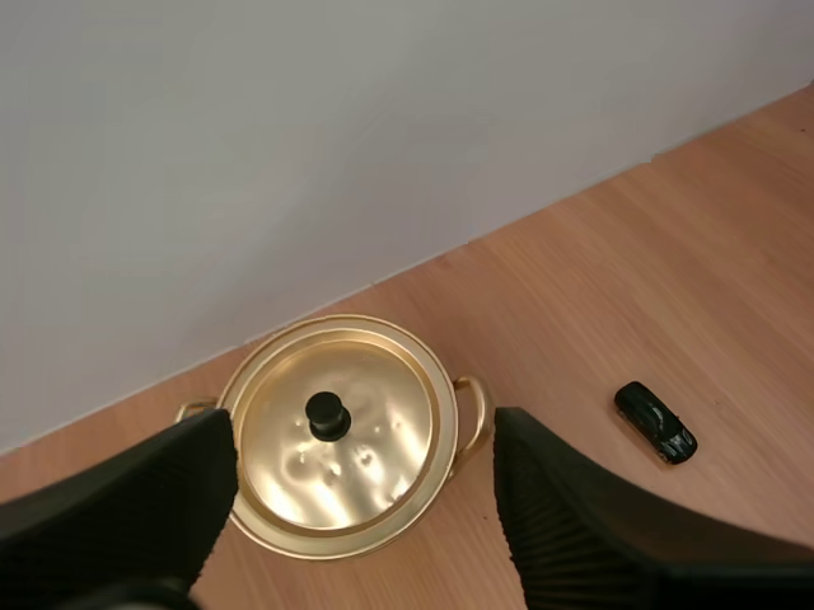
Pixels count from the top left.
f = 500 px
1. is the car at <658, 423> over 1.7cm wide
yes
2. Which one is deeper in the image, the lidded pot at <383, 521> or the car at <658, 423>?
the car
